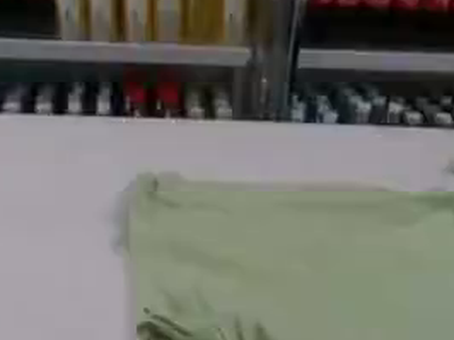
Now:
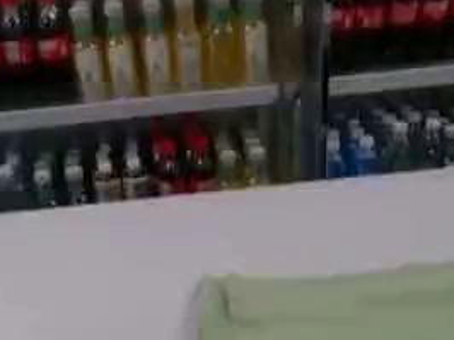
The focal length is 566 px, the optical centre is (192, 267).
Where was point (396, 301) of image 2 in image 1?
[302, 211]
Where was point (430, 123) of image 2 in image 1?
[393, 108]
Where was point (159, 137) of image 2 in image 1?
[132, 87]
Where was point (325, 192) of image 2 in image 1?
[264, 127]
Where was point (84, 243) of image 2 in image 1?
[33, 139]
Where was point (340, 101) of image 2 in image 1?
[308, 74]
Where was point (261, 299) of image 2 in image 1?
[184, 197]
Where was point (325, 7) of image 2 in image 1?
out of view
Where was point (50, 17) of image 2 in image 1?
out of view
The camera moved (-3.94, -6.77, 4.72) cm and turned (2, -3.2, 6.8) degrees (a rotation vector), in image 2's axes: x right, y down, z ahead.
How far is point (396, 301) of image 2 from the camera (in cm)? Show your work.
Same point in image 1: (302, 211)
Lens distortion: small
Corrected for the turn = (302, 211) rotated by (-2, 3.2, -6.8) degrees = (328, 216)
Shift in y = 216 - 301 = -85 px
Pixels from centre = 216 - 267 = -51 px
Depth = (focal length * move down - pixels from centre * move ahead) / shift = (566 * (-6.77) - (-51) * 4.72) / (-85) = (-3831.82 - (-240.72)) / (-85) = -3591.1 / (-85) = 42.2 cm
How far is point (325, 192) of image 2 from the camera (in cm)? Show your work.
Same point in image 1: (264, 127)
Lens distortion: small
Corrected for the turn = (264, 127) rotated by (-2, 3.2, -6.8) degrees = (280, 137)
Shift in y = 137 - 192 = -55 px
Pixels from centre = 137 - 267 = -130 px
Depth = (focal length * move down - pixels from centre * move ahead) / shift = (566 * (-6.77) - (-130) * 4.72) / (-55) = (-3831.82 - (-613.6)) / (-55) = -3218.22 / (-55) = 58.5 cm
